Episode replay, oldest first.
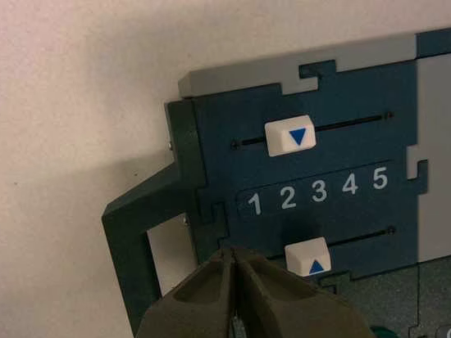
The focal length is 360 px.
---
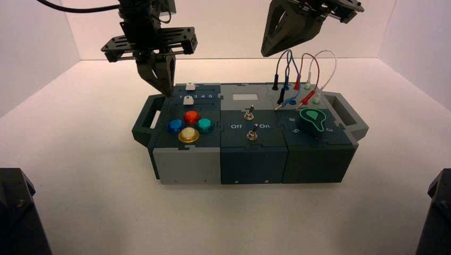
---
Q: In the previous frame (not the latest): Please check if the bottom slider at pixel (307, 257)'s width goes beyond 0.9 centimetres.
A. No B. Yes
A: B
